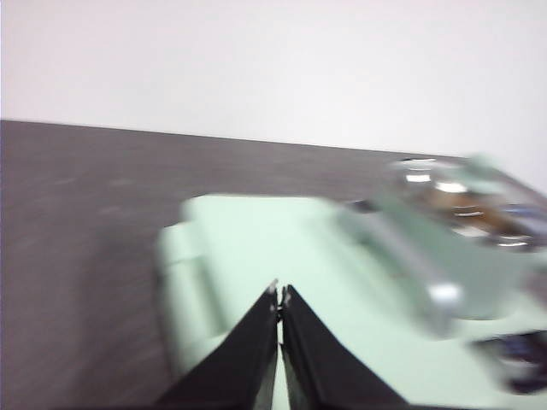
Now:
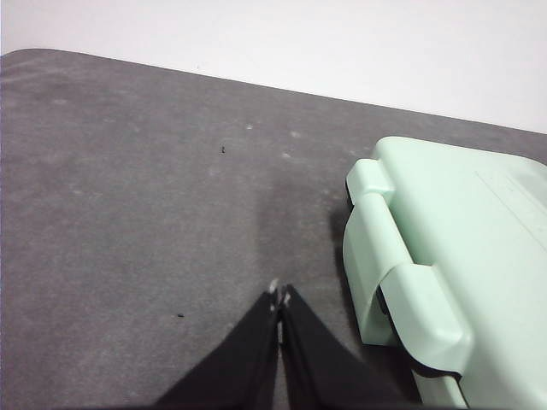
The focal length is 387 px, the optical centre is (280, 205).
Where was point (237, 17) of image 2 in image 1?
[41, 59]
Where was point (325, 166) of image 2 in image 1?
[153, 216]
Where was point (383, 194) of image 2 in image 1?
[190, 262]
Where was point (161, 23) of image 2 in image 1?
out of view
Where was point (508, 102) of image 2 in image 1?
[320, 126]
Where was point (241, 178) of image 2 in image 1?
[56, 247]
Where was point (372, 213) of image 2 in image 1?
[177, 286]
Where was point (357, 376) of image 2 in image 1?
on the gripper
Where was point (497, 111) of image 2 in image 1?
[313, 133]
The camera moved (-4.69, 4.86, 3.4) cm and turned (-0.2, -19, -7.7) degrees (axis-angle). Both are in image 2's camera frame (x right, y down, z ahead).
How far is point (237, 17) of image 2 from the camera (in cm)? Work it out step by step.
Same point in image 1: (41, 59)
Lens distortion: small
With the camera's turn undone = (41, 59) rotated by (0.2, 19, 7.7) degrees = (210, 56)
Shift in y = 56 - 17 = 39 px
Pixels from centre = 56 - 205 = -149 px
Depth = (focal length * move down - pixels from centre * move ahead) / shift = (387 * 4.86 - (-149) * 3.4) / 39 = (1880.82 - (-506.6)) / 39 = 2387.42 / 39 = 61.2 cm
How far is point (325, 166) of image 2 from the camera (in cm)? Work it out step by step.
Same point in image 1: (153, 216)
Lens distortion: small
With the camera's turn undone = (153, 216) rotated by (0.2, 19, 7.7) degrees = (285, 206)
Shift in x = 285 - 325 = -40 px
Pixels from centre = 285 - 280 = 5 px
Depth = (focal length * move right - pixels from centre * move ahead) / shift = (387 * (-4.69) - 5 * 3.4) / (-40) = (-1815.03 - 17) / (-40) = -1832.03 / (-40) = 45.8 cm
